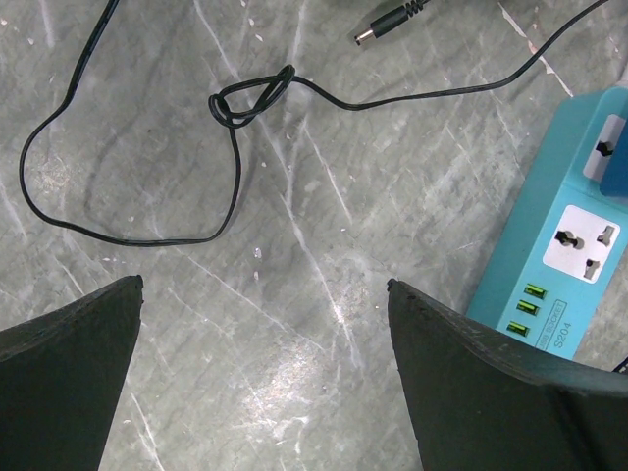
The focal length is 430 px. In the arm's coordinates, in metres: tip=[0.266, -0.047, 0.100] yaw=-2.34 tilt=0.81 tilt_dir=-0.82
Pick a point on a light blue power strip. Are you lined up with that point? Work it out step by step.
Light blue power strip: at (568, 230)
Spot straight below the gripper: (261, 256)
Gap right in the image ≈ 0.160 m
Gap up in the image ≈ 0.017 m
Image right, in the arm's axes = (cos(yaw), sin(yaw)) = (cos(-2.34), sin(-2.34)) = (-0.696, -0.718)
Image up, in the arm's axes = (-sin(yaw), cos(yaw)) = (0.718, -0.696)
Move = gap right × image right + gap up × image up = 0.160 × (-0.696, -0.718) + 0.017 × (0.718, -0.696) = (-0.099, -0.127) m
Goal = tip + move = (0.266, -0.047) + (-0.099, -0.127) = (0.167, -0.174) m
Length of the move = √((-0.099)² + (-0.127)²) = 0.161 m
Lined up (within 0.02 m)? 0.161 ≥ 0.02, so no
